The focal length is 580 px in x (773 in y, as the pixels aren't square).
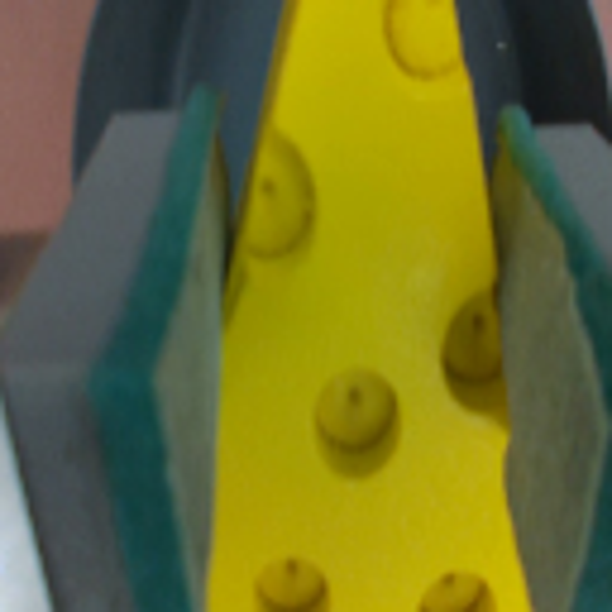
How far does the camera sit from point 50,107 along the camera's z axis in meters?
0.211

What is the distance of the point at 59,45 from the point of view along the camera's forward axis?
206 mm

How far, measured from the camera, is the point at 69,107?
0.697 ft

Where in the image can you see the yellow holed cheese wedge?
(360, 265)
